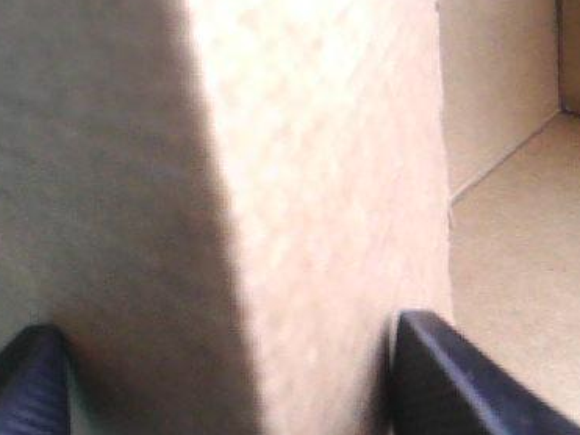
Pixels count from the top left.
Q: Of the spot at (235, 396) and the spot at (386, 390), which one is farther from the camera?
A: the spot at (386, 390)
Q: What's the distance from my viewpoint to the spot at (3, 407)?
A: 0.089 m
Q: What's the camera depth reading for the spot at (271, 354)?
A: 0.086 m
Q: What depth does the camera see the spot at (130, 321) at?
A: 0.099 m
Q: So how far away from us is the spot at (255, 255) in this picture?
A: 0.080 m
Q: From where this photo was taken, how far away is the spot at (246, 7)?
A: 0.072 m
